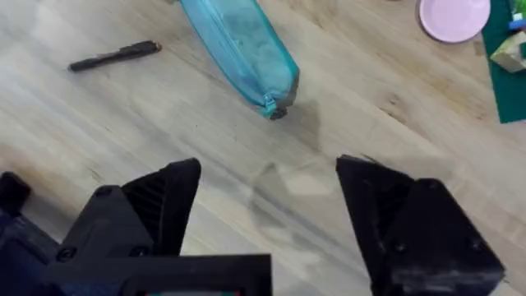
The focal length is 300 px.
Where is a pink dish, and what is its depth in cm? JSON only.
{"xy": [454, 19], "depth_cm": 36.4}
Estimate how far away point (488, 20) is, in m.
0.363
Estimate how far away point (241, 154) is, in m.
0.401
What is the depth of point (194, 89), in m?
0.408
